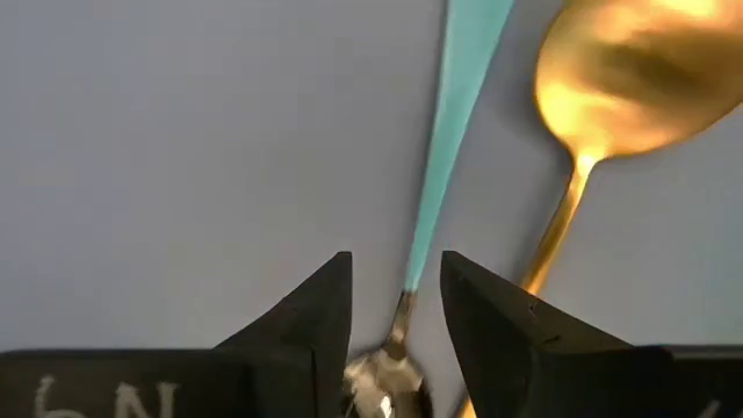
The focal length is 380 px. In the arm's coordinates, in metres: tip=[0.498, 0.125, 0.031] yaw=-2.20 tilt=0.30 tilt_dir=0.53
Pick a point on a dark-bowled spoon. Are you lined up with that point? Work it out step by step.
Dark-bowled spoon: at (447, 151)
Spot straight below the gripper: (416, 246)
Gap right in the picture ≈ 0.009 m
Gap up in the picture ≈ 0.032 m
Picture right, in the arm's axes = (cos(yaw), sin(yaw)) = (cos(-2.20), sin(-2.20)) = (-0.589, -0.808)
Picture up, in the arm's axes = (-sin(yaw), cos(yaw)) = (0.808, -0.589)
Move = gap right · picture right + gap up · picture up = 0.009 · (-0.589, -0.808) + 0.032 · (0.808, -0.589) = (0.021, -0.026) m
Target = tip + move = (0.498, 0.125) + (0.021, -0.026) = (0.519, 0.099) m
Distance to move = √(0.021² + (-0.026)²) = 0.033 m
Lined up (within 0.02 m)? 0.033 ≥ 0.02, so no
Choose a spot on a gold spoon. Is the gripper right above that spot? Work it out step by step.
Gold spoon: at (610, 80)
Spot straight below the gripper: (416, 246)
Gap right in the picture ≈ 0.049 m
Gap up in the picture ≈ 0.052 m
Picture right, in the arm's axes = (cos(yaw), sin(yaw)) = (cos(-2.20), sin(-2.20)) = (-0.589, -0.808)
Picture up, in the arm's axes = (-sin(yaw), cos(yaw)) = (0.808, -0.589)
Move = gap right · picture right + gap up · picture up = 0.049 · (-0.589, -0.808) + 0.052 · (0.808, -0.589) = (0.013, -0.070) m
Target = tip + move = (0.498, 0.125) + (0.013, -0.070) = (0.511, 0.055) m
Distance to move = √(0.013² + (-0.070)²) = 0.071 m
Lined up (within 0.02 m)? 0.071 ≥ 0.02, so no
